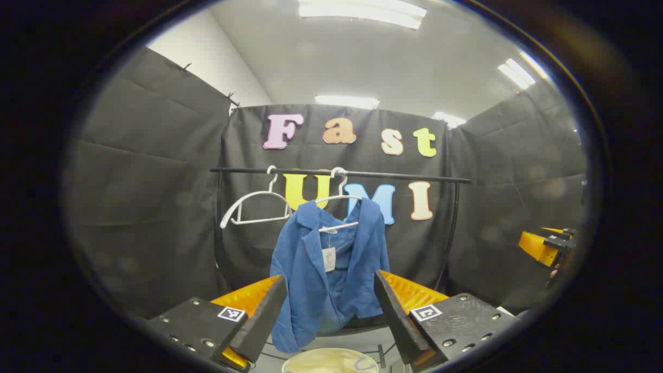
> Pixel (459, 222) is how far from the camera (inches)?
About 35.1 inches
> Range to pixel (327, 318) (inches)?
About 18.9 inches
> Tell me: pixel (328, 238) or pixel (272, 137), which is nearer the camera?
Pixel (328, 238)
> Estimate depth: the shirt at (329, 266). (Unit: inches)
About 20.5 inches
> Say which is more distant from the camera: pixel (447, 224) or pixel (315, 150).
Pixel (315, 150)
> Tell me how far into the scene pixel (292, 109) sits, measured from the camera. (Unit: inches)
About 49.6 inches
